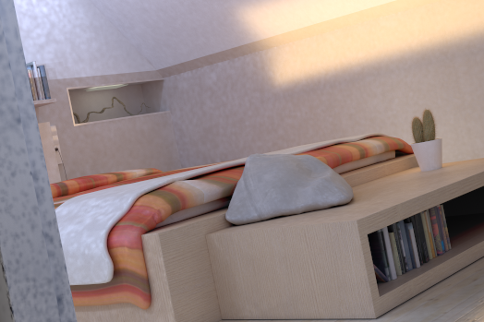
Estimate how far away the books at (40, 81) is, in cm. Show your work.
Edge pixels: (34, 62), (42, 100)
Real size ~ 28.3 cm
Apparent size = sqrt((42 - 34)**2 + (100 - 62)**2) = 39 px
Focal length ~ 820 px
Distance = focal length * real size / apparent size = 820 * 28.3 / 39 = 595.0 cm
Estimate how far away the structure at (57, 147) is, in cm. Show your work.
Edge pixels: (53, 125), (59, 163)
Real size ~ 29.0 cm
Apparent size = sqrt((59 - 53)**2 + (163 - 125)**2) = 38 px
Distance = focal length * real size / apparent size = 820 * 29.0 / 38 = 625.8 cm
